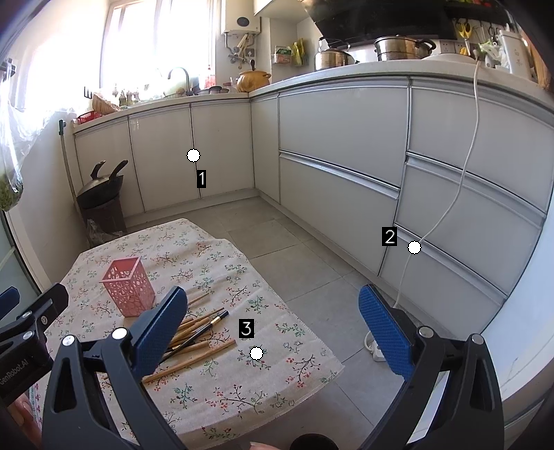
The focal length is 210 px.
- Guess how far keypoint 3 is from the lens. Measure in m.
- Depth: 0.293 m.
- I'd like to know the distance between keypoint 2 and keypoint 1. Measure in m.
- I'd say 1.281 m.
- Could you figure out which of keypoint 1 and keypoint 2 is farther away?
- Keypoint 1, it's more distant.
